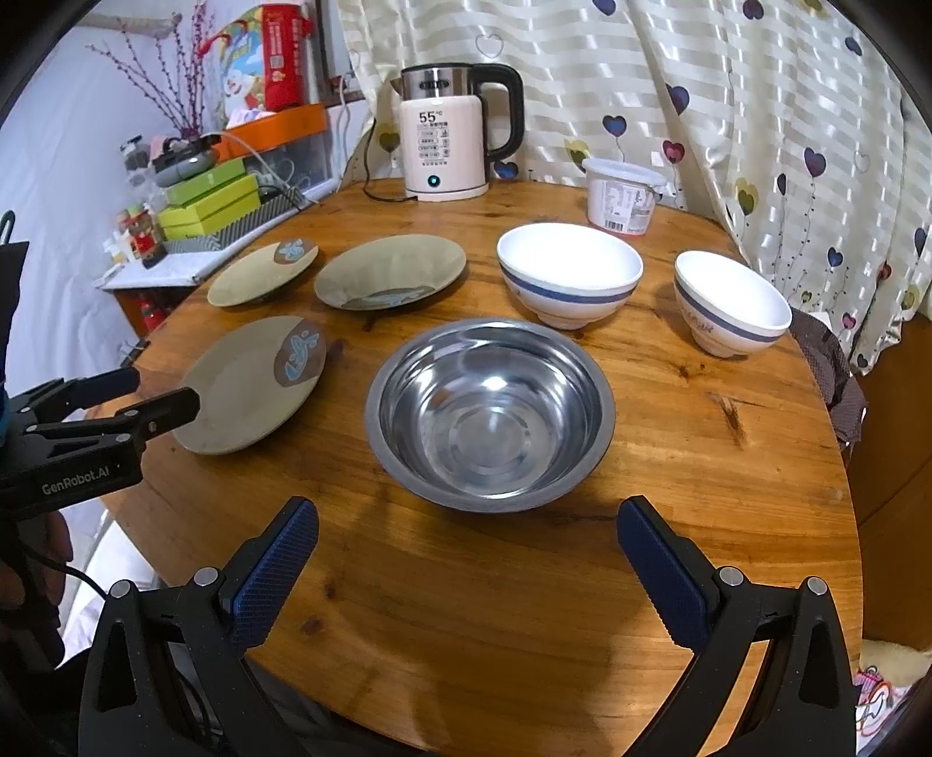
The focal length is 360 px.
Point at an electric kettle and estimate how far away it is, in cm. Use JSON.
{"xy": [444, 114], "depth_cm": 40.9}
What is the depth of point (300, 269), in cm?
34.9
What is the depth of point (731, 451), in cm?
19.1
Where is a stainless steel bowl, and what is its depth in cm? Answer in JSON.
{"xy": [487, 416], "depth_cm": 21.9}
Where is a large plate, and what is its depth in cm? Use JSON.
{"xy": [263, 369], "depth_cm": 26.3}
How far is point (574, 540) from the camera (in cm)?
16.7
